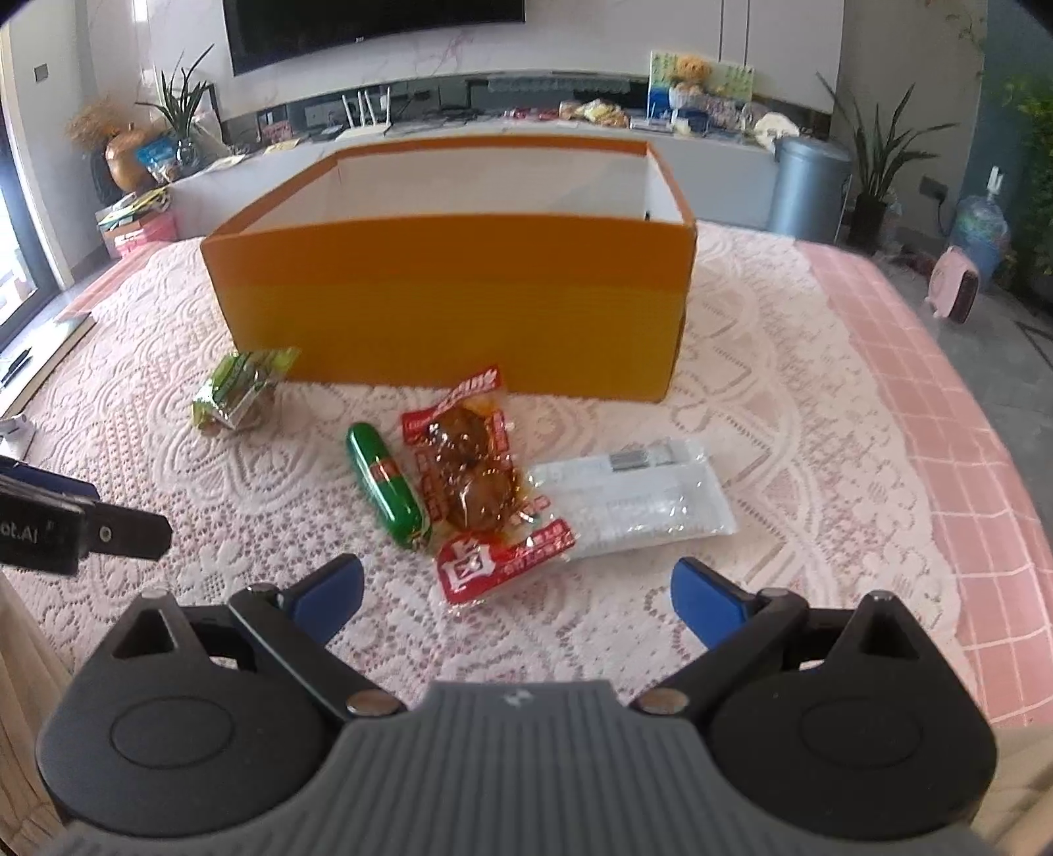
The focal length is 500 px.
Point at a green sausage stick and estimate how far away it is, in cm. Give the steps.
Position in the image: (389, 488)
Edges: (367, 495), (403, 474)
Size in pixels = √((403 − 367)² + (495 − 474)²) = 42 px
True size ≈ 2.0 cm
Depth = focal length × true size ÷ size in pixels = 500 × 2.0 ÷ 42 = 23.8 cm
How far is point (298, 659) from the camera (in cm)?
6.5
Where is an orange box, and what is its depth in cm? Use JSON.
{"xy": [461, 310], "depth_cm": 26.1}
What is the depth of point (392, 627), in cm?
20.1
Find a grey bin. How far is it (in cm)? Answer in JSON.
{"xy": [810, 188], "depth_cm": 116.6}
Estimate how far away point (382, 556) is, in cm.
22.6
